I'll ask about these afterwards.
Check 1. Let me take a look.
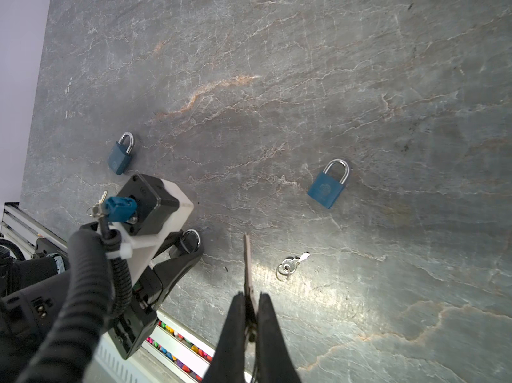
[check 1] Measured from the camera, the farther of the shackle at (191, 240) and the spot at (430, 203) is the shackle at (191, 240).
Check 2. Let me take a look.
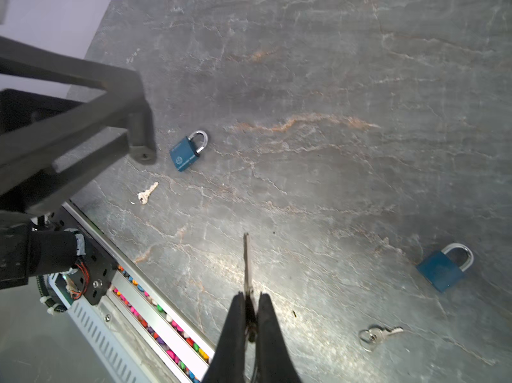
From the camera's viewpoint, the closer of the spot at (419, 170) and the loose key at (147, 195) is the spot at (419, 170).
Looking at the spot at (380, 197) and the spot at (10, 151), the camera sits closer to the spot at (10, 151).
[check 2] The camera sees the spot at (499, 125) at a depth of 20 centimeters.
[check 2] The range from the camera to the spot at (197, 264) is 29 centimeters.
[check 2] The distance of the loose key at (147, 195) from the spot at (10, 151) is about 27 centimeters.
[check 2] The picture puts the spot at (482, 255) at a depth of 20 centimeters.
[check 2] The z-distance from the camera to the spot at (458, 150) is 21 centimeters.
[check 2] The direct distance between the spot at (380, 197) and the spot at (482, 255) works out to 9 centimeters.
